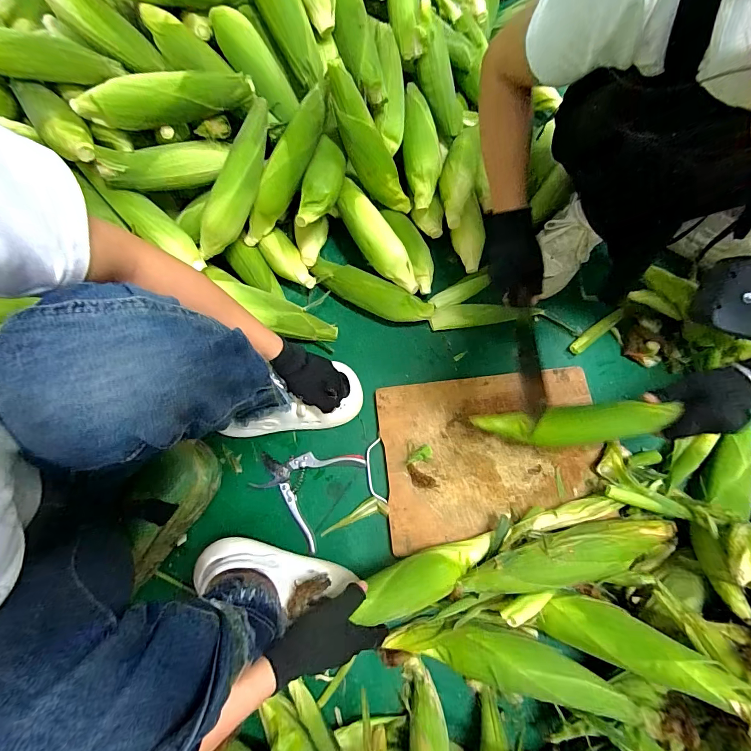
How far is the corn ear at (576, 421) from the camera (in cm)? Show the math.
Endpoints: (476, 428), (682, 411)
Physical size ≈ 31.8 cm
Apparent size = √((682 - 476)² + (428 - 411)²) = 207 px
Focal length ≈ 370 px
Depth = focal length × physical size / apparent size = 370 × 31.8 / 207 = 56.8 cm
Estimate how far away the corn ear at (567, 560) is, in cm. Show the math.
Endpoints: (459, 586), (675, 531)
Physical size ≈ 32.9 cm
Apparent size = √((675 - 459)² + (586 - 531)²) = 223 px
Depth = focal length × physical size / apparent size = 370 × 32.9 / 223 = 54.6 cm
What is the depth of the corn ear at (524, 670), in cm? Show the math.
Endpoints: (404, 627), (636, 717)
Physical size ≈ 34.7 cm
Apparent size = √((636 - 404)² + (717 - 627)²) = 249 px
Depth = focal length × physical size / apparent size = 370 × 34.7 / 249 = 51.6 cm
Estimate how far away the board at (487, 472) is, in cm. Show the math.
Endpoints: (386, 472), (600, 448)
Physical size ≈ 36.7 cm
Apparent size = √((600 - 386)² + (472 - 448)²) = 215 px
Depth = focal length × physical size / apparent size = 370 × 36.7 / 215 = 63.2 cm
